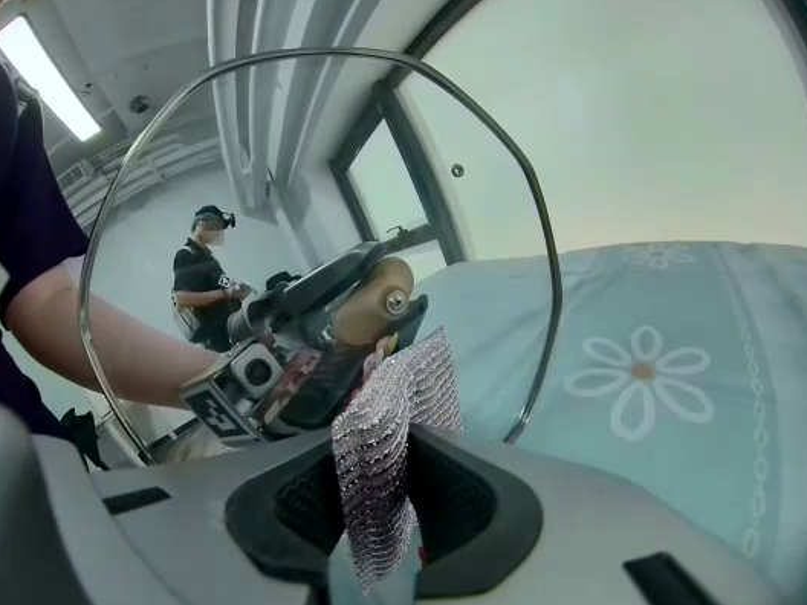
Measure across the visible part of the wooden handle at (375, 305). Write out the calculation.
Real size ≈ 3.1 cm
Edges: (357, 289), (393, 320)
Apparent size = √((393 - 357)² + (320 - 289)²) = 48 px
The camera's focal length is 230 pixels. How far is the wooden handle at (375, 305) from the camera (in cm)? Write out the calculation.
Depth = focal length × real size / apparent size = 230 × 3.1 / 48 = 14.9 cm
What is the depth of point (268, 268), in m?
2.68
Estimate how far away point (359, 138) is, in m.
1.42
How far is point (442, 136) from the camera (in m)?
0.99
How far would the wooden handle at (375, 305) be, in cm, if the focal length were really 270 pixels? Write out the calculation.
Depth = focal length × real size / apparent size = 270 × 3.1 / 48 = 17.4 cm
